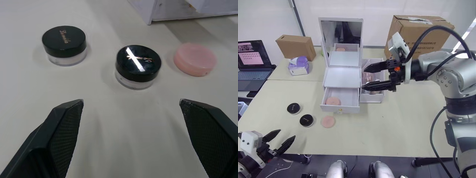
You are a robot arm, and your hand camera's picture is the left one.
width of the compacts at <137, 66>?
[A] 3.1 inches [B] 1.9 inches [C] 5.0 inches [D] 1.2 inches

[B] 1.9 inches

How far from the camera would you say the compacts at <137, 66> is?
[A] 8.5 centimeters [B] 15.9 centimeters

[B] 15.9 centimeters

